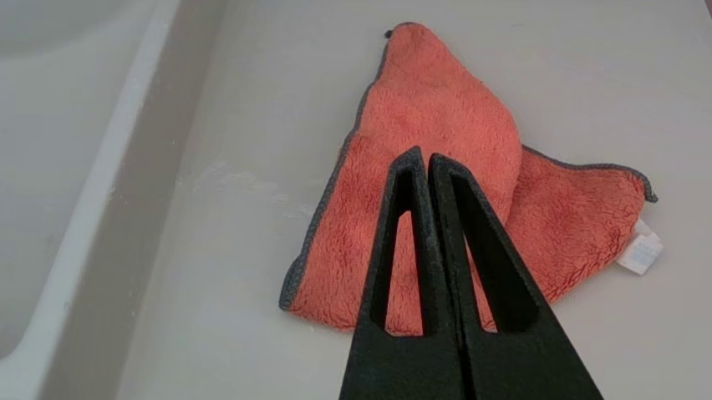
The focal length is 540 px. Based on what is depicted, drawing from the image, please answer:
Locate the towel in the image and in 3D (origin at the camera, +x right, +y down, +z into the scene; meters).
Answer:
[440, 111], at (0.047, -0.049, 0.294)

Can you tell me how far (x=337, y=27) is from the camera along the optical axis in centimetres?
37.3

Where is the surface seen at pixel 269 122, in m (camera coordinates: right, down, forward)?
(-0.054, -0.049, 0.342)

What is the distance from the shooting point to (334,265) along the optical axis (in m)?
0.269

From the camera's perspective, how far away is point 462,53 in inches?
14.08

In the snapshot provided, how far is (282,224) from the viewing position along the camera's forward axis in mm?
310

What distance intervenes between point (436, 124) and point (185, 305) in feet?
0.544

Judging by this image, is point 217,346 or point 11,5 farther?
point 11,5

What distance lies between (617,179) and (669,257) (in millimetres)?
57

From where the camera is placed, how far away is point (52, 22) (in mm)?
416

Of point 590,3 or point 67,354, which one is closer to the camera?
point 67,354

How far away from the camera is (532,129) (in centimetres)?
32.8

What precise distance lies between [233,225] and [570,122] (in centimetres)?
21.5

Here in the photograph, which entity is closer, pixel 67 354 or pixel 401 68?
pixel 67 354

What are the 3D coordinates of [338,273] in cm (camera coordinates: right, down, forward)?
(-0.8, 3.6, 27.0)

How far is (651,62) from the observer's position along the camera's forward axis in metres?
0.349

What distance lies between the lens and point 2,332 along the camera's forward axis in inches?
12.78

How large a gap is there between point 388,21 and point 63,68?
0.255 metres
